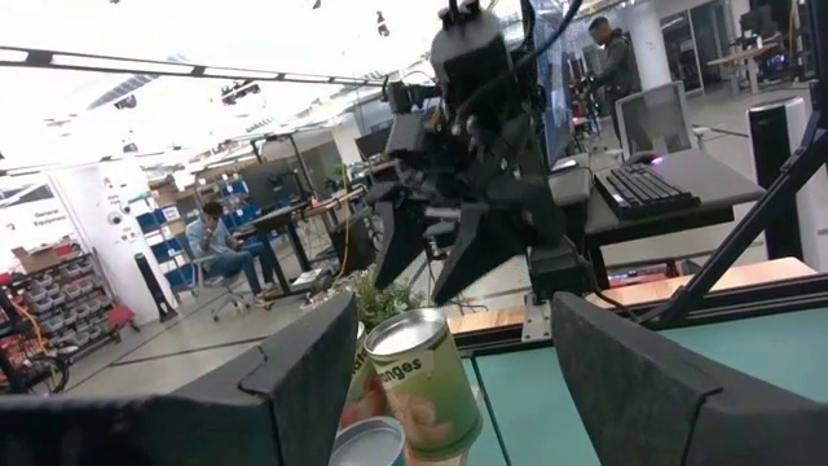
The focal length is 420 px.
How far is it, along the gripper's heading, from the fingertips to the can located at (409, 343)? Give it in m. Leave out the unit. 0.167
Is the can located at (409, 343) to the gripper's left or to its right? left
